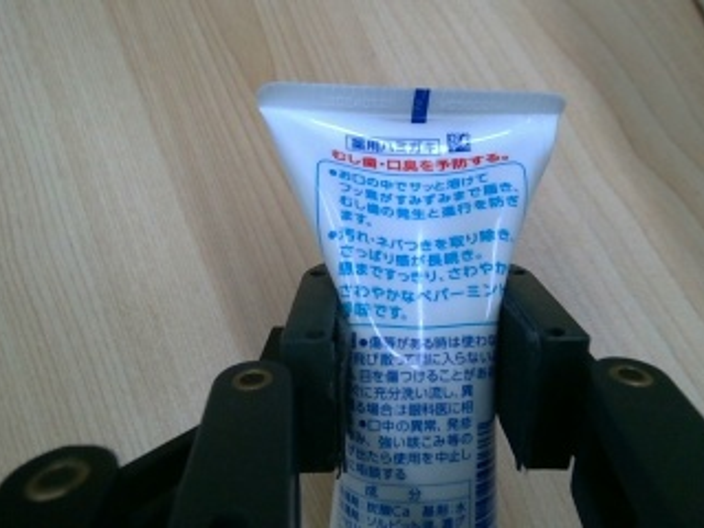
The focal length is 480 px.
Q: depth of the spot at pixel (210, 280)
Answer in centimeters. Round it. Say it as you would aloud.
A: fifteen centimetres
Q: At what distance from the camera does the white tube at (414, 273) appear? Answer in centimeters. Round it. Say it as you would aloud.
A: eight centimetres
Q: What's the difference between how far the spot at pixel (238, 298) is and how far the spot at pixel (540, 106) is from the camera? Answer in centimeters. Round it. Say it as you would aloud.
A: six centimetres
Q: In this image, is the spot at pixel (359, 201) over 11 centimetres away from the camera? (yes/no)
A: no
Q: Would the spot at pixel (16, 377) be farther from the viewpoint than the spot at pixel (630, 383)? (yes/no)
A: yes
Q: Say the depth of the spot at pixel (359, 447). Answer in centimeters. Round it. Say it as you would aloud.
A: eight centimetres
